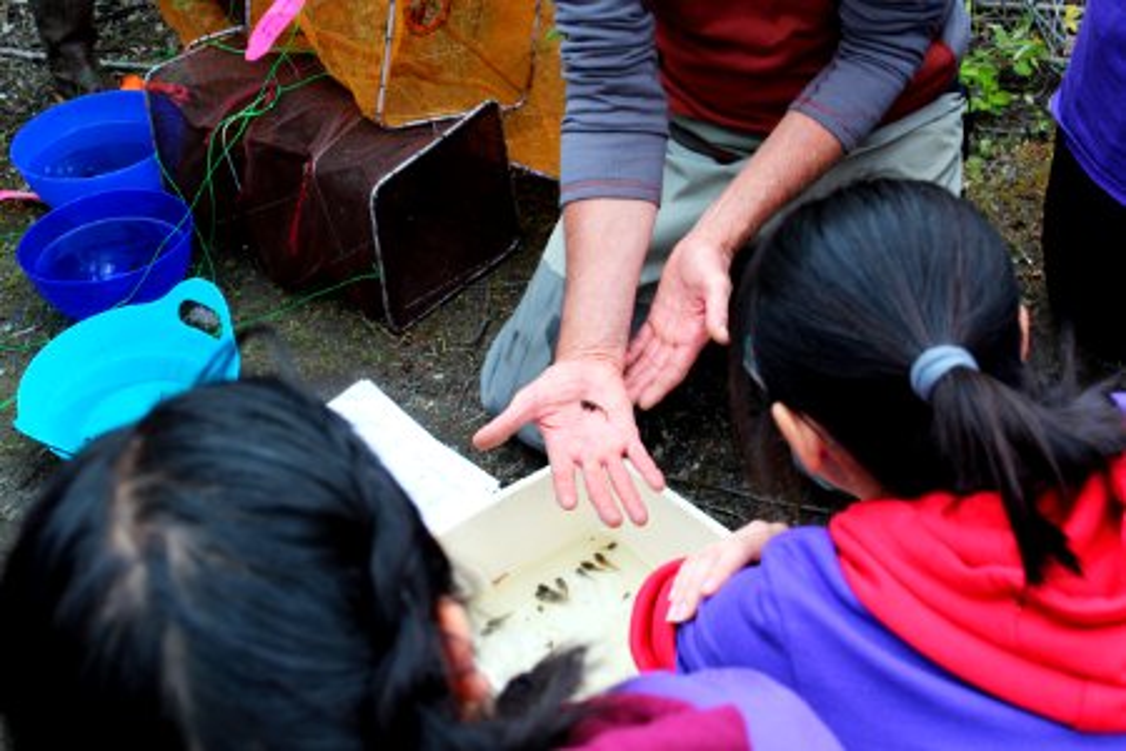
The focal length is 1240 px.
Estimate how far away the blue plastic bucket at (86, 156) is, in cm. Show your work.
Edges: (10, 161), (152, 134)
Real span ≈ 36.0 cm
Span in the image = sqrt((152 - 10)^2 + (161 - 134)^2) = 145 px
Distance = focal length * real span / span in the image = 1240 * 36.0 / 145 = 307.9 cm
